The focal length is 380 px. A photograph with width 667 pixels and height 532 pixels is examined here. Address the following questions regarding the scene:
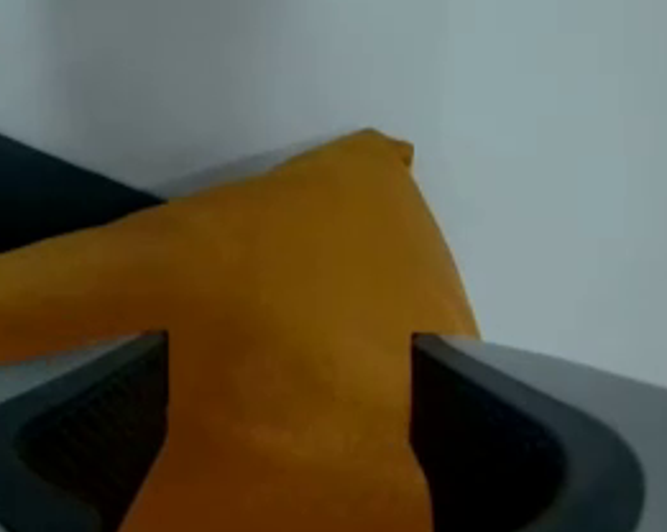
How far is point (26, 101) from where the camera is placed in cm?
28.5

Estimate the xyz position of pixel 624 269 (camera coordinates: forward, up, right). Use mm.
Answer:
(287, -16, 236)

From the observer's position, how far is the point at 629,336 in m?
0.324

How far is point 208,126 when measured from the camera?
27.1cm

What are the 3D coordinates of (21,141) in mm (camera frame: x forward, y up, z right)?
(311, 109, -322)

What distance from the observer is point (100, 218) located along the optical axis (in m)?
0.288

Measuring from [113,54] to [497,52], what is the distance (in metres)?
0.290

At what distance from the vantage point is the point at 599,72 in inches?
8.12

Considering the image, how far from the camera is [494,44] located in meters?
0.208

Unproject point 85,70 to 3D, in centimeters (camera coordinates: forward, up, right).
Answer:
(25.9, 15.6, -21.3)

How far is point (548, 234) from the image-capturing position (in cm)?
27.8

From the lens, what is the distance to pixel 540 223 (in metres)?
0.275

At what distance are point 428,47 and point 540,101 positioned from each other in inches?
3.28

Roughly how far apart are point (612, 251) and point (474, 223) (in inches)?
4.64

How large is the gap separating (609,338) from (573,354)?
3.5cm

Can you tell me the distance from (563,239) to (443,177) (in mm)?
108

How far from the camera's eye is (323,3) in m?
0.208
